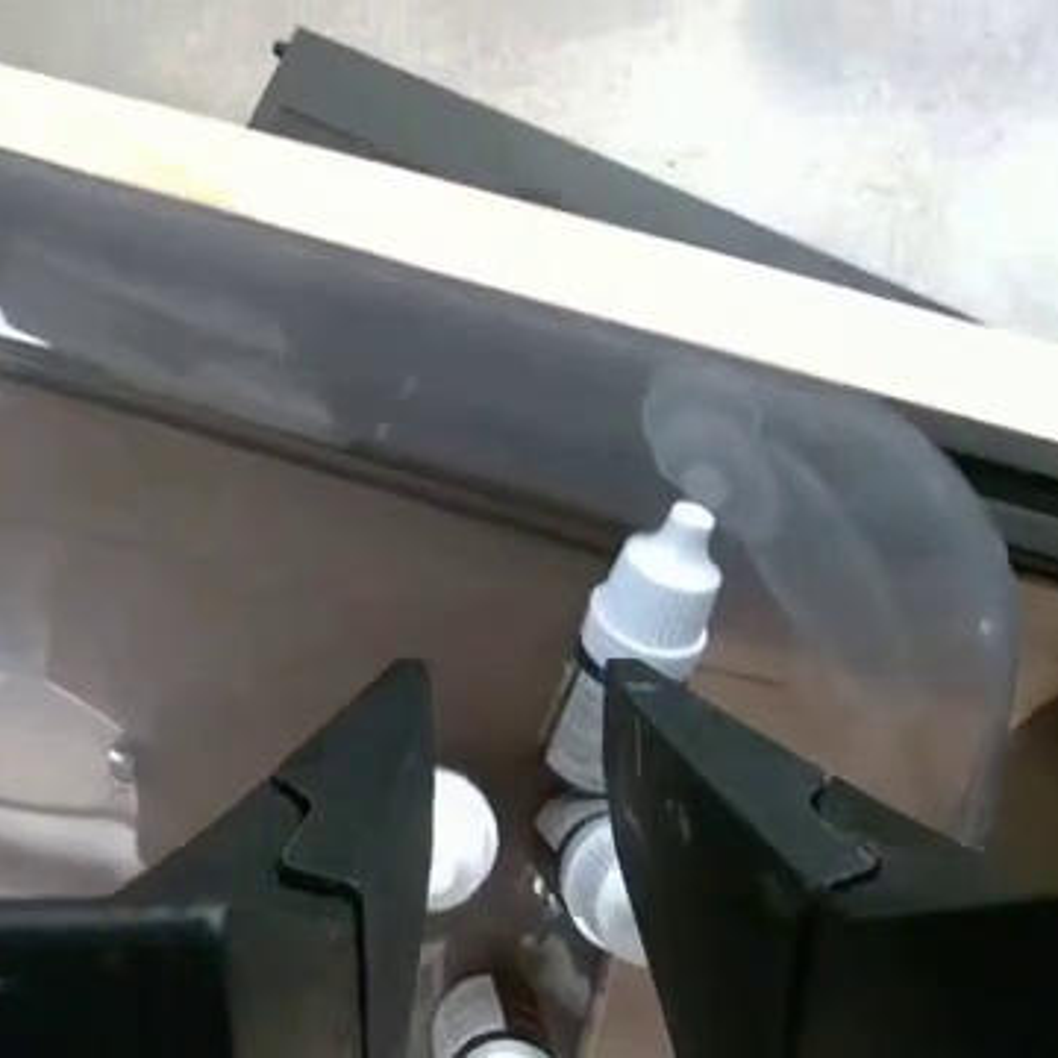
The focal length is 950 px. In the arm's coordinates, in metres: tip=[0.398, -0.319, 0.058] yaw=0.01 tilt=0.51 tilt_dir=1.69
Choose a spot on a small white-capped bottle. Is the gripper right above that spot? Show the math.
Small white-capped bottle: at (650, 601)
Going straight down, the gripper lands at: (517, 689)
Error right in the picture ≈ 0.019 m
Error up in the picture ≈ 0.013 m
Picture right, in the arm's axes = (cos(yaw), sin(yaw)) = (cos(0.01), sin(0.01)) = (1.000, 0.010)
Picture up, in the arm's axes = (-sin(yaw), cos(yaw)) = (-0.010, 1.000)
Move = error right * picture right + error up * picture up = 0.019 * (1.000, 0.010) + 0.013 * (-0.010, 1.000) = (0.019, 0.013) m
New position = tip + move = (0.398, -0.319) + (0.019, 0.013) = (0.417, -0.306) m
Distance to move = sqrt(0.019^2 + 0.013^2) = 0.023 m
Lined up (within 0.02 m)? 0.023 >= 0.02, so no
